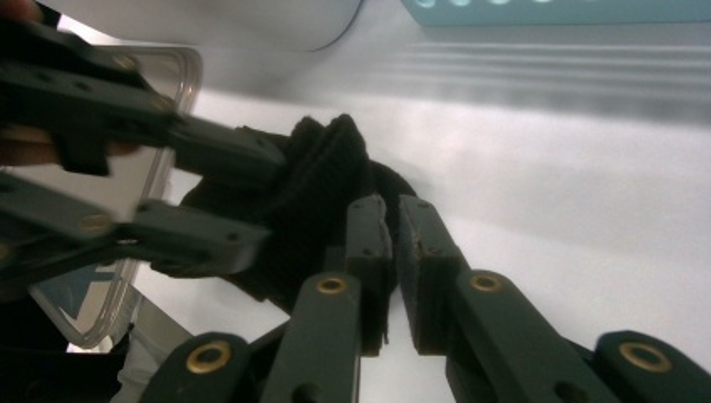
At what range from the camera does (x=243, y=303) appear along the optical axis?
0.648 ft

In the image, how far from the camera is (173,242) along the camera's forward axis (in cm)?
10.6

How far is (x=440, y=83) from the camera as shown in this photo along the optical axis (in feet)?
0.531

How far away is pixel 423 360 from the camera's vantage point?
14.1 centimetres

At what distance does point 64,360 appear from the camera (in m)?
0.402

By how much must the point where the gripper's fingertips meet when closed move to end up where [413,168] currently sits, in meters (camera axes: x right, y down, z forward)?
(0.017, -0.021, 0.048)

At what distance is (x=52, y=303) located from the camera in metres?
0.280

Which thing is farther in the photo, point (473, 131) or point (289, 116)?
point (289, 116)

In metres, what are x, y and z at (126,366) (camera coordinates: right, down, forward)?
(-0.223, 0.161, 0.353)

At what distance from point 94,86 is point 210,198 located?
0.057 meters

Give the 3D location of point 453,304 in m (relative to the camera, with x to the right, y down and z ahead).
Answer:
(0.018, 0.019, 0.067)

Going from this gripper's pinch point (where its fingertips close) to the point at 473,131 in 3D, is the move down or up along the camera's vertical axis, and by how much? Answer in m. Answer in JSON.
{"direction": "up", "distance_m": 0.035}

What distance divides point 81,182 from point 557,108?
0.373 metres

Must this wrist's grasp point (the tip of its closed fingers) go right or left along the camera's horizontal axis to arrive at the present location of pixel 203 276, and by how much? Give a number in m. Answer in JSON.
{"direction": "left", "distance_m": 0.061}

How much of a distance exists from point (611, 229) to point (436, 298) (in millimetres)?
81

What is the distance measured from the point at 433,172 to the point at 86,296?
0.909 feet

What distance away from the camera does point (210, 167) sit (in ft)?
0.447

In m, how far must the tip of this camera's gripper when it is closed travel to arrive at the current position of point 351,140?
0.034

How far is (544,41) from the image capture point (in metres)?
0.142

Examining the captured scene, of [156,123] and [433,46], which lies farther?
[433,46]

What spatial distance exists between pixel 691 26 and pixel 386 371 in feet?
0.530

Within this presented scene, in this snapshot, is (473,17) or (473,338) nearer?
(473,338)

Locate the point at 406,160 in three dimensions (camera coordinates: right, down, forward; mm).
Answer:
(23, -18, 163)

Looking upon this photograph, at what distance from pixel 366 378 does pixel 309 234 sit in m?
0.066

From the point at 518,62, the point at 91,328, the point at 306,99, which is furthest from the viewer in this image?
the point at 91,328

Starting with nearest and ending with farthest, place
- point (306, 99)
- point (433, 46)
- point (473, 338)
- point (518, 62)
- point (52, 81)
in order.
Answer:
point (473, 338) < point (52, 81) < point (518, 62) < point (433, 46) < point (306, 99)

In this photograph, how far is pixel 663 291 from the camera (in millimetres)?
109
